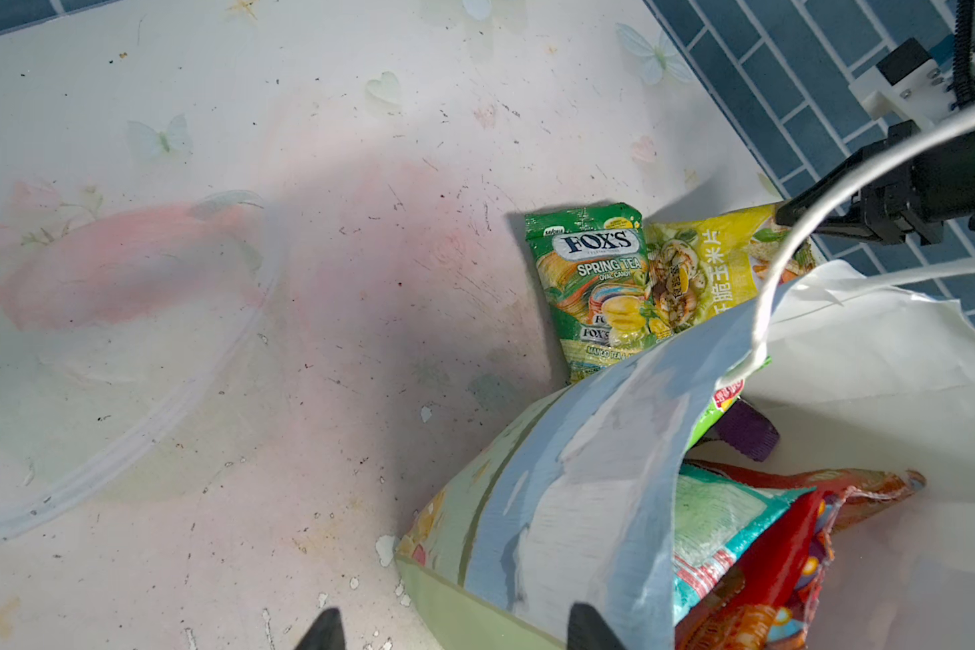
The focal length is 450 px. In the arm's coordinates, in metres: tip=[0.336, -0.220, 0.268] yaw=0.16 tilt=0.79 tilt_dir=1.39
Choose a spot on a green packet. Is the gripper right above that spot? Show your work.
Green packet: pixel (589, 241)
Where the gripper would land: (344, 525)
Gap right in the picture ≈ 0.203 m
Gap up in the picture ≈ 0.231 m
Picture right, in the arm's axes = (cos(yaw), sin(yaw)) = (cos(0.16), sin(0.16)) = (0.987, 0.159)
Picture up, in the arm's axes = (-sin(yaw), cos(yaw)) = (-0.159, 0.987)
Move = gap right × picture right + gap up × picture up = 0.203 × (0.987, 0.159) + 0.231 × (-0.159, 0.987) = (0.164, 0.260) m
Target = tip + move = (0.336, -0.220) + (0.164, 0.260) = (0.500, 0.040) m
Distance to move = √(0.164² + 0.260²) = 0.307 m
Lined up (within 0.02 m)? 0.307 ≥ 0.02, so no
